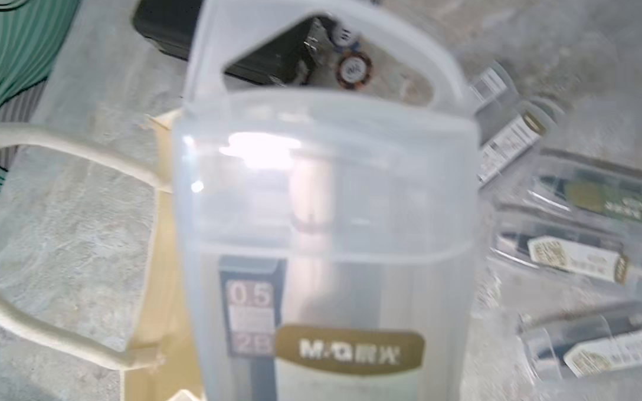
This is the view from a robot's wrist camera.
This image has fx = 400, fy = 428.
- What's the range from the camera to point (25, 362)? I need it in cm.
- 45.9 cm.
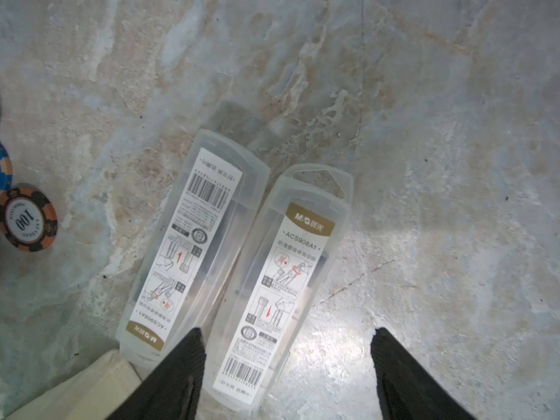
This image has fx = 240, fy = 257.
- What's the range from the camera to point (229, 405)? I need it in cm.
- 13.7 cm.
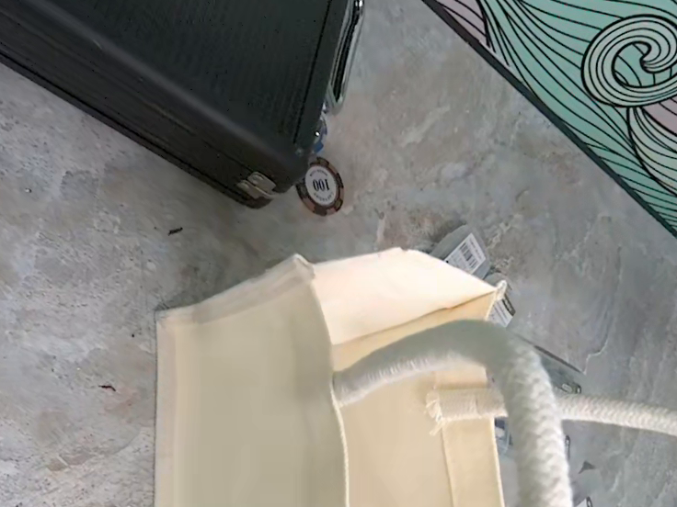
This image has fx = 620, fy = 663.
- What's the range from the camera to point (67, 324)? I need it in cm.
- 32.6 cm.
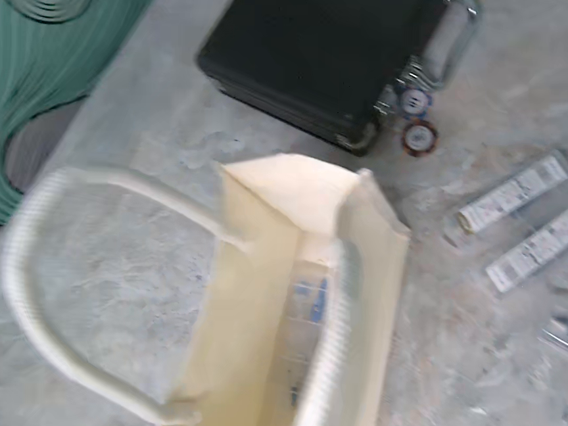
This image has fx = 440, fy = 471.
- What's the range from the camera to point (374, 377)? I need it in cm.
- 39.4 cm.
